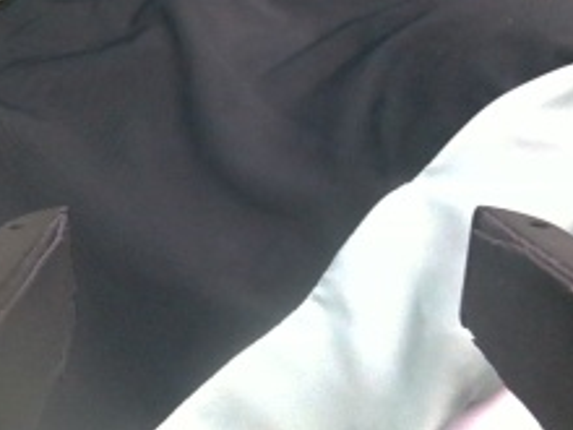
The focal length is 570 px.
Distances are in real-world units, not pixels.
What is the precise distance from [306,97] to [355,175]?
3.8cm

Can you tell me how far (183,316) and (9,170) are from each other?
0.078m

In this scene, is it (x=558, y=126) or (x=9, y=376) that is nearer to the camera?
(x=9, y=376)

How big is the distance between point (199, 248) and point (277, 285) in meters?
0.023

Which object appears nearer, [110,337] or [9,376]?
[9,376]

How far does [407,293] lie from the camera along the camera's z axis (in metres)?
0.133

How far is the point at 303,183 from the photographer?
0.519 ft

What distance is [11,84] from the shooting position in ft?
0.627

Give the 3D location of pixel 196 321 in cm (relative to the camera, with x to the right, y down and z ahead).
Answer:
(-2.2, 2.6, 13.8)

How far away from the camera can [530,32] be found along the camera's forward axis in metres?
0.166

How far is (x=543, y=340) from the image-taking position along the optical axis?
0.081 m

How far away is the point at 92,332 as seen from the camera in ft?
0.453

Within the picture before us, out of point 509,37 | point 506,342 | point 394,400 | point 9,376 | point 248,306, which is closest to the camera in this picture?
point 9,376

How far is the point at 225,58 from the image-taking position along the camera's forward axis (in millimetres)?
195

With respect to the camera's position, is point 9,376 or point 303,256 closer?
point 9,376

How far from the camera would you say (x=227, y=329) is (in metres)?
0.138

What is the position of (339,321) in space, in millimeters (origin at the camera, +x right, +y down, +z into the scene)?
(12, 25, 135)

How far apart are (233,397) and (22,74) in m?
0.143

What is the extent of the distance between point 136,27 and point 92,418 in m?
0.144

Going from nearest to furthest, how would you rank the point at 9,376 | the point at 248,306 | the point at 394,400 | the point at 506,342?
the point at 9,376 → the point at 506,342 → the point at 394,400 → the point at 248,306

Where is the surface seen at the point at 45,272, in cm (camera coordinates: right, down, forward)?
(-3.5, 0.8, 7.9)

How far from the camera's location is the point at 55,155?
0.563 feet

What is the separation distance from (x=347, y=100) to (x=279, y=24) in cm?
6.5
